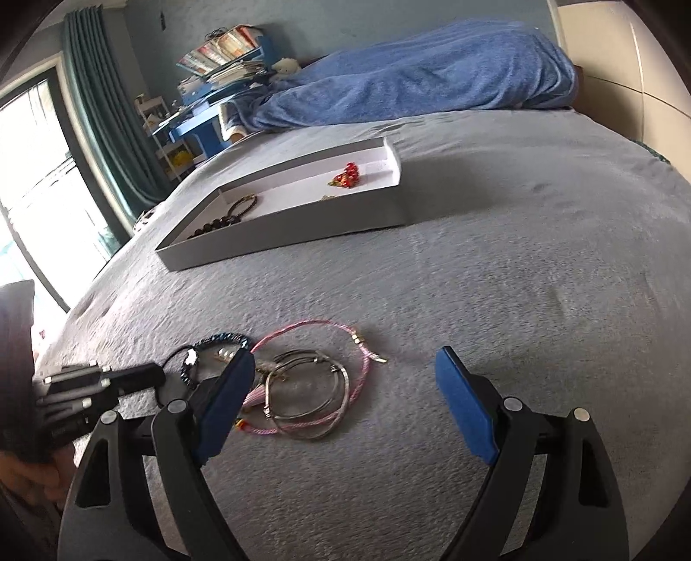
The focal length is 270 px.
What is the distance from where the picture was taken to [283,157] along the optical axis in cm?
56.1

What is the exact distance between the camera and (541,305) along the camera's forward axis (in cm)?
12.5

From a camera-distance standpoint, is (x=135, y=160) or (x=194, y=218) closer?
(x=194, y=218)

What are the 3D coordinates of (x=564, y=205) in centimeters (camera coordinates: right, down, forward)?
(21.6, -7.6, 18.2)

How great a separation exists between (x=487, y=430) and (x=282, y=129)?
1.10 meters

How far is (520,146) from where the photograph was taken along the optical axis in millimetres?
316

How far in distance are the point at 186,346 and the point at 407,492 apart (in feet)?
0.61

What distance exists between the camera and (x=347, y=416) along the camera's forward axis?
11.7cm

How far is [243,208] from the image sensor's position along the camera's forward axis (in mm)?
370

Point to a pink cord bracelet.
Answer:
[362,380]

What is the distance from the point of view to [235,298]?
0.21 metres

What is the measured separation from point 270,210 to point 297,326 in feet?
0.70

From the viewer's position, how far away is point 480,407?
6.8 centimetres

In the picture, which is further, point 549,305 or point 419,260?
point 419,260

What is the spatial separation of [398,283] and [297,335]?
0.241ft

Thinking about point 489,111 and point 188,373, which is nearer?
point 188,373

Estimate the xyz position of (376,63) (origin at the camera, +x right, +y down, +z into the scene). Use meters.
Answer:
(0.138, -0.882, 0.786)

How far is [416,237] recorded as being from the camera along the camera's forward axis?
0.671ft
